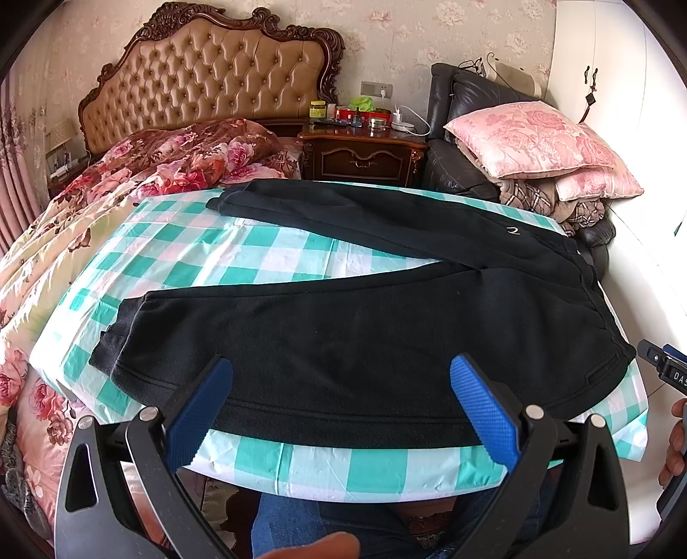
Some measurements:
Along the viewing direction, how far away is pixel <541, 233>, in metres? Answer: About 0.479 metres.
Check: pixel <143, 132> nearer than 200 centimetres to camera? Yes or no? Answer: Yes.
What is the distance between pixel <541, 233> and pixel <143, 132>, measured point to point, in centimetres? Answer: ~206.9 centimetres
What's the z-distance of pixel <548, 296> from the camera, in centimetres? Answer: Maybe 32.6 centimetres.
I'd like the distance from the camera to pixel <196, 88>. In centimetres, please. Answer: About 109.5 centimetres.
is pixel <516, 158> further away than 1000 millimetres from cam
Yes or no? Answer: No.
